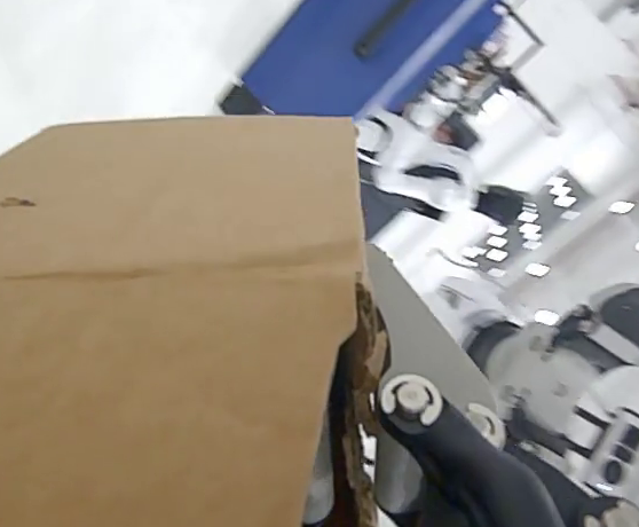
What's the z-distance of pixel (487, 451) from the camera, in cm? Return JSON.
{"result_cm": 7.9}
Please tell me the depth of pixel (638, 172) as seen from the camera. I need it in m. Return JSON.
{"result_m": 7.237}
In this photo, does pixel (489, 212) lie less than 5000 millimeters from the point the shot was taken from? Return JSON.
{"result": true}
